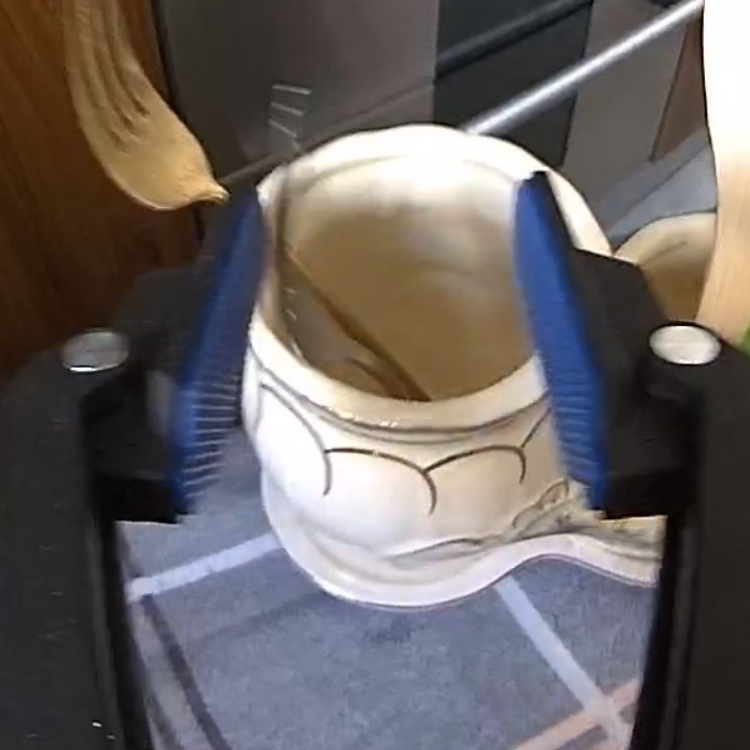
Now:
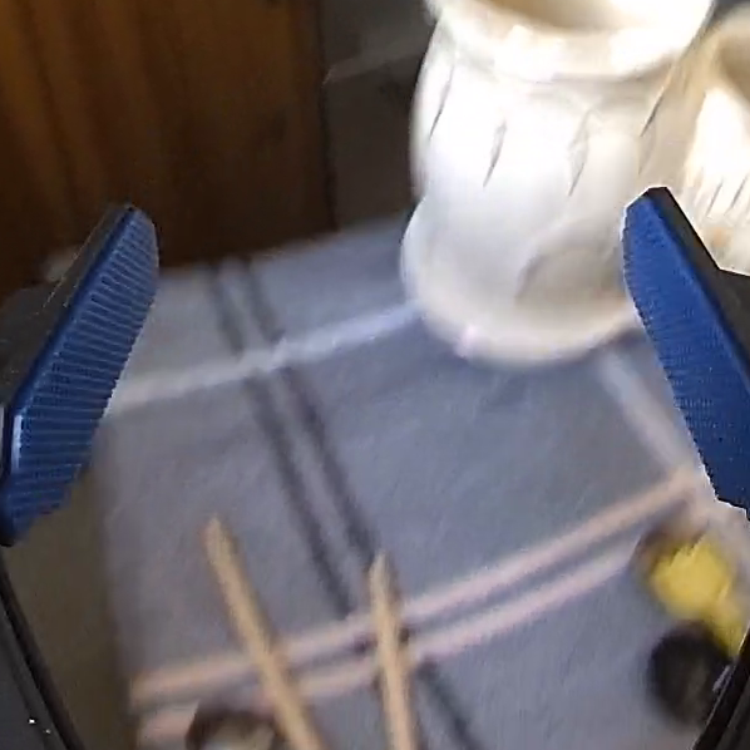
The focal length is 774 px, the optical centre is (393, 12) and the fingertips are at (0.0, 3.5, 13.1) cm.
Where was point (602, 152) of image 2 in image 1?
[459, 487]
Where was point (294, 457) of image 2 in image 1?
[161, 705]
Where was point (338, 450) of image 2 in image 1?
[208, 698]
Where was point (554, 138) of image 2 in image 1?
[396, 477]
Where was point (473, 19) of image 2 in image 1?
[284, 345]
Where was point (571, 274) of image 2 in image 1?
[448, 553]
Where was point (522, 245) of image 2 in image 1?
[382, 545]
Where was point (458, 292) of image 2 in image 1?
[323, 548]
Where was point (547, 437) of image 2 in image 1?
[438, 675]
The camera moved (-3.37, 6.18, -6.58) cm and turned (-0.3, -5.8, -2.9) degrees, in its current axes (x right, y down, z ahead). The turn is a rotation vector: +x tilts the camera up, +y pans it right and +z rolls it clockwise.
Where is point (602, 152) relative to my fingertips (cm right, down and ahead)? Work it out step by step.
Same point in image 1: (459, 487)
Lens distortion: too large to triangulate
Depth by eye ≈ 20.8 cm
Right of the camera ≈ 5.8 cm
Down from the camera ≈ 3.9 cm
From the fingertips = (right, down, depth) - fingertips = (5.8, 3.9, 20.8) - (0.0, 3.5, 13.1) = (5.8, 0.4, 7.7) cm
Between the fingers? no
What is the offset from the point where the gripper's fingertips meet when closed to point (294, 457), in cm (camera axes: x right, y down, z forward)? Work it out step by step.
Same point in image 1: (161, 705)
Lens distortion: too large to triangulate
Depth by eye ≈ 24.2 cm
Right of the camera ≈ -3.5 cm
Down from the camera ≈ 15.9 cm
From the fingertips = (right, down, depth) - fingertips = (-3.5, 15.9, 24.2) - (0.0, 3.5, 13.1) = (-3.5, 12.4, 11.1) cm
Between the fingers? no
